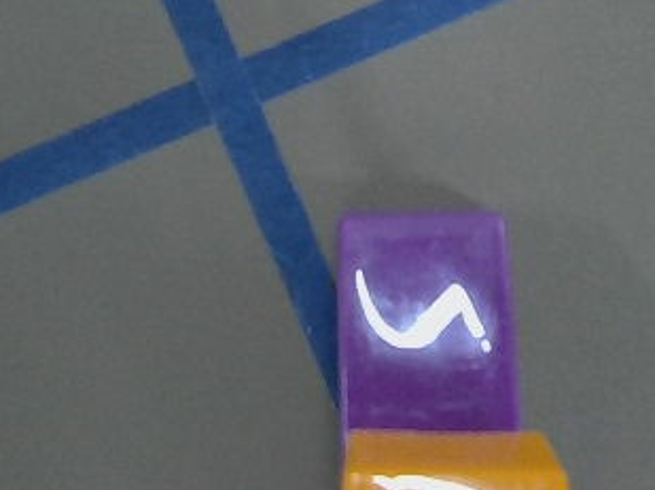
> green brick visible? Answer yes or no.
No.
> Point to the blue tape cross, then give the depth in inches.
[221, 90], 8 inches
